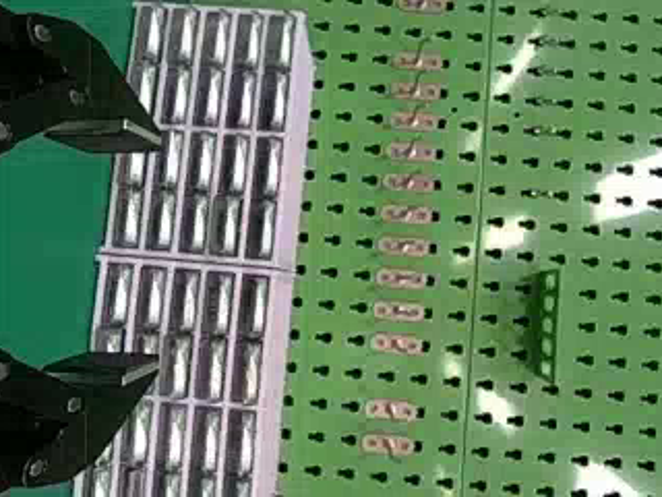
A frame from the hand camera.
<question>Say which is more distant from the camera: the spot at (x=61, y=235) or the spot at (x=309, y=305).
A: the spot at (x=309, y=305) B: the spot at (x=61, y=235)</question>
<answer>A</answer>
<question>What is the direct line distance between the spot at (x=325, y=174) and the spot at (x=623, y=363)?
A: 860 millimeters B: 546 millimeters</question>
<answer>B</answer>
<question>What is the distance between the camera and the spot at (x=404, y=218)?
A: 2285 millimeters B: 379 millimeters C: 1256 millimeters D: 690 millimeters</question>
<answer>D</answer>
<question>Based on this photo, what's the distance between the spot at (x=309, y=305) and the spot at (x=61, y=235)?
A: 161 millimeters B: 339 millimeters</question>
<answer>B</answer>
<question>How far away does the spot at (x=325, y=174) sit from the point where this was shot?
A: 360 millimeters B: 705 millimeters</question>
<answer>B</answer>
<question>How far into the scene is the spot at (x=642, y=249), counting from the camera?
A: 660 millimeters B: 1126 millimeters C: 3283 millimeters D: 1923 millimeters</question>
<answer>A</answer>
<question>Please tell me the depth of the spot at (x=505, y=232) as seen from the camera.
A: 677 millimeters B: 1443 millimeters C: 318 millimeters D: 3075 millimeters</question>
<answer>A</answer>
